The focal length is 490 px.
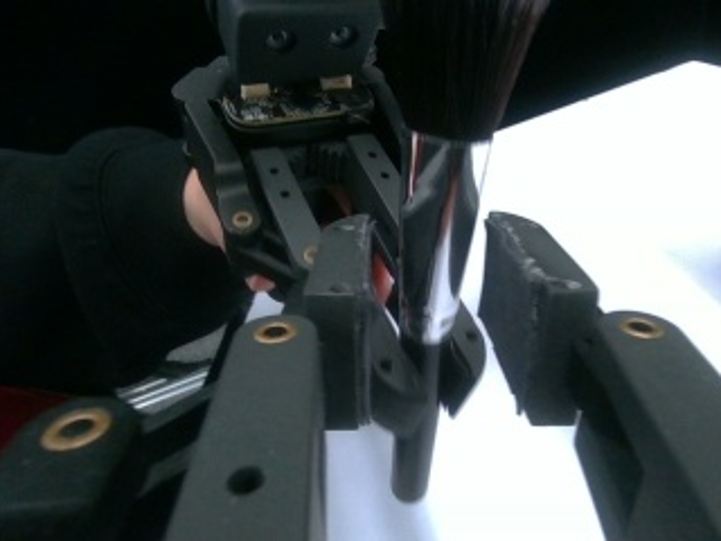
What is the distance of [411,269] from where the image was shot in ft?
0.316

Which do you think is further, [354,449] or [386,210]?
[354,449]

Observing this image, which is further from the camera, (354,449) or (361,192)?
(354,449)

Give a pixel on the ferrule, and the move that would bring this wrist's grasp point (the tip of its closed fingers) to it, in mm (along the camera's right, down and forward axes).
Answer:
(435, 246), offset (-2, -11, -20)

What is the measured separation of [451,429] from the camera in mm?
241

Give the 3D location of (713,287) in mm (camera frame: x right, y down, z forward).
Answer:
(195, 9, 256)

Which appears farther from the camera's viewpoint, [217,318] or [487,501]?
[217,318]

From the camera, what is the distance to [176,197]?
9.11 inches

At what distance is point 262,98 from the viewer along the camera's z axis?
0.160 m

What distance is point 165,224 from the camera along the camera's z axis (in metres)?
0.235

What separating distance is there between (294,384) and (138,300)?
21.7 centimetres

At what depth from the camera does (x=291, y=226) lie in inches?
5.23

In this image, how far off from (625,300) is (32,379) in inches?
13.27

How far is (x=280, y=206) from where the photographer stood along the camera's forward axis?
0.137 metres

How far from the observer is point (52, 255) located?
25.1cm

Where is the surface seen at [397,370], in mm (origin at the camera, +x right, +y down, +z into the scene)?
(9, 23, 113)

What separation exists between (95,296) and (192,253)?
2.03 inches

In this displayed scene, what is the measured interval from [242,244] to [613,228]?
0.277m
